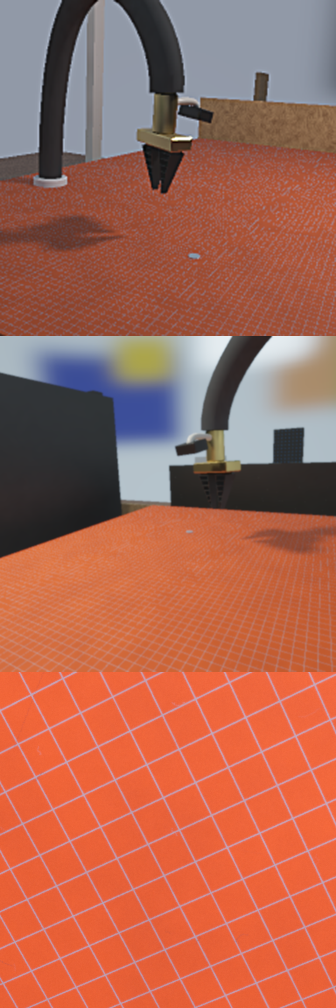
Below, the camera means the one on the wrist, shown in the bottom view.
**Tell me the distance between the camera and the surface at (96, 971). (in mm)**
About 249 mm.

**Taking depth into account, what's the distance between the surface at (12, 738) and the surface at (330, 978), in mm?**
About 141 mm.

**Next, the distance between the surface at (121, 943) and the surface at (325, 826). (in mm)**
About 86 mm.

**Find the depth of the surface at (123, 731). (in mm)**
About 226 mm.

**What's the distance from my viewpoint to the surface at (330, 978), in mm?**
About 231 mm.

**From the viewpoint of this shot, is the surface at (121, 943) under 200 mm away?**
No.

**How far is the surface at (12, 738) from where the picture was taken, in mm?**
About 235 mm.

